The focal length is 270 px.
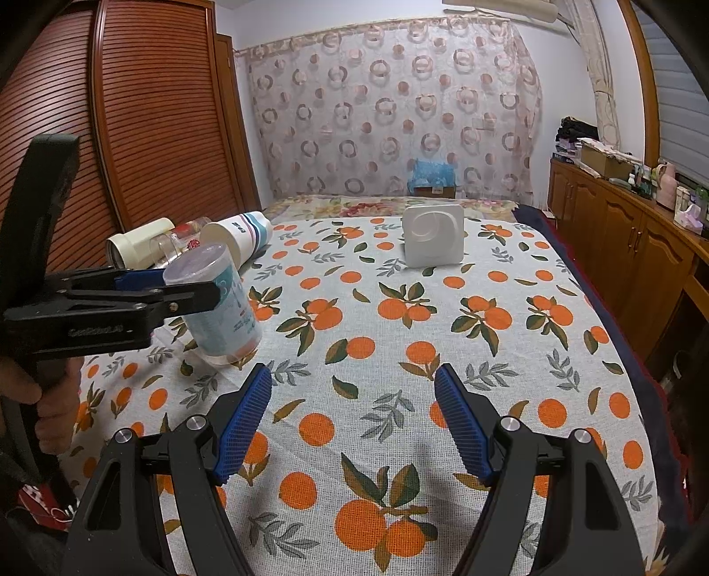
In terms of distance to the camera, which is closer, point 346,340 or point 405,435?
point 405,435

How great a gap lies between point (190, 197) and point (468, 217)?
49.23 inches

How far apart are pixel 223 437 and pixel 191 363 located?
0.17 meters

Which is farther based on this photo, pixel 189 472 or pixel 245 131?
pixel 245 131

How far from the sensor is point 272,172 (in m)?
2.17

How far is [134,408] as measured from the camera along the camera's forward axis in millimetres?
157

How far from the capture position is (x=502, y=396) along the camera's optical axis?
142 millimetres

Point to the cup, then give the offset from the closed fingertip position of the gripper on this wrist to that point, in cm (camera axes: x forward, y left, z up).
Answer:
(226, 325), offset (5.1, 9.2, 1.7)

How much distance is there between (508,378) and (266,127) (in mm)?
2478

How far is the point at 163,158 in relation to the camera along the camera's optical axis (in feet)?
2.63

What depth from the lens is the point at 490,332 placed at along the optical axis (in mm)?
188

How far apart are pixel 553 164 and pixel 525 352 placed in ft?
7.26

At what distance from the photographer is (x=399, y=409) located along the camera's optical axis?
0.15m

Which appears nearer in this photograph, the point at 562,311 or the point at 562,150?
the point at 562,311

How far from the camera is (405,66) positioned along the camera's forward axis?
143.2 centimetres

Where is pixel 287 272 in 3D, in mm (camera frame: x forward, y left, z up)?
(301, 74, 30)

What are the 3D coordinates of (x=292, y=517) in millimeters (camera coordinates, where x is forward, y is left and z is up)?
(101, 30, -109)

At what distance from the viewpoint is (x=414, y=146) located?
5.928 ft
